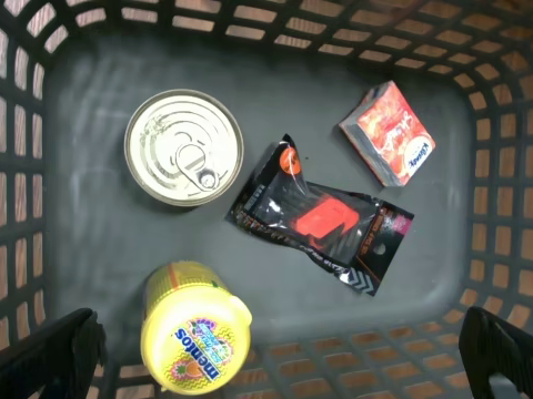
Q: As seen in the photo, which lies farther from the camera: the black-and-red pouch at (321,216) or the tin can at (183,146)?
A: the black-and-red pouch
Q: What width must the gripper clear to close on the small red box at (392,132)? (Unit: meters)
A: about 0.056 meters
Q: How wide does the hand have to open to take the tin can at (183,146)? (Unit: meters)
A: about 0.074 meters
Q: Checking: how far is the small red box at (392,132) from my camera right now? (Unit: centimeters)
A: about 28.9 centimeters
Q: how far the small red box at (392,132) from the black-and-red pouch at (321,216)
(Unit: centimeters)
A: about 8.9 centimeters
